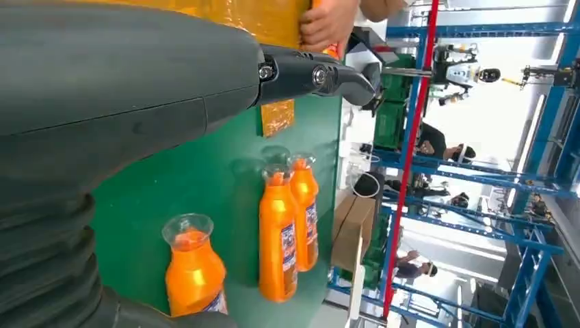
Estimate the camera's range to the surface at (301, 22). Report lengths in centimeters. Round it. 57
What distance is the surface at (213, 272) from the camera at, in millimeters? 386
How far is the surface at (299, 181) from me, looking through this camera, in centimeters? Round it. 63
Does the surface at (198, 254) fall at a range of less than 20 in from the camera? Yes.
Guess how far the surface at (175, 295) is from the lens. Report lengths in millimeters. 369
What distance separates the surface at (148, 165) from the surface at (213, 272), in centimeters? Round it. 16
